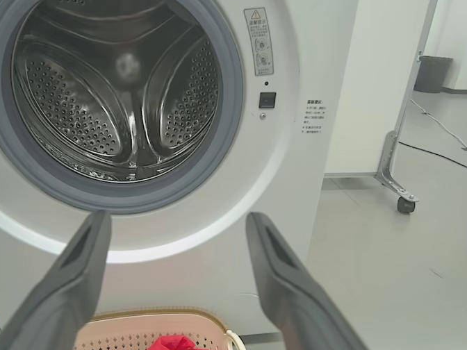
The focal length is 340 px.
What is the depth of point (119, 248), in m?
0.495
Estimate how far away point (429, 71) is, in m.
2.711
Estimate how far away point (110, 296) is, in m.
0.524
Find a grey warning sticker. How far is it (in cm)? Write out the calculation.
Location: (256, 17)
Endpoints: (254, 8), (266, 75)
Apparent span = √((266 − 254)² + (75 − 8)²) = 68 px
True span ≈ 7.2 cm
Distance = focal length × true span ÷ apparent span = 340 × 7.2 ÷ 68 = 36.0 cm
